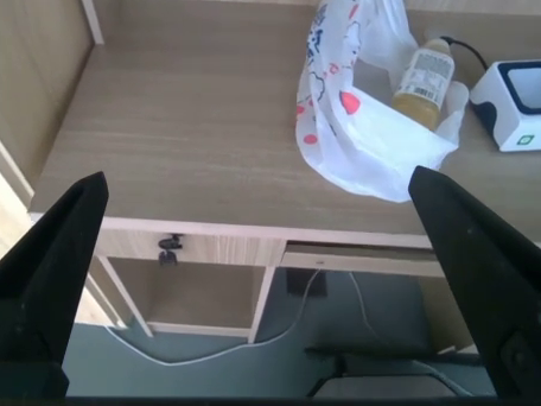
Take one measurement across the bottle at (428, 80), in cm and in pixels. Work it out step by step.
Real size ≈ 5.9 cm
Edge pixels: (405, 70), (446, 89)
Size in the image = sqrt((446 - 405)^2 + (89 - 70)^2) = 45 px
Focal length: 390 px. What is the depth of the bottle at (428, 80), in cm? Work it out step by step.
Distance from the camera = focal length * real size / size in the image = 390 * 5.9 / 45 = 51.1 cm
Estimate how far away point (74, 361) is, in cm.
106.6
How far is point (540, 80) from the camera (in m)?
0.527
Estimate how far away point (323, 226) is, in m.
0.464
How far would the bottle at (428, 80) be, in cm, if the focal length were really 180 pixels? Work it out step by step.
Distance from the camera = focal length * real size / size in the image = 180 * 5.9 / 45 = 23.6 cm
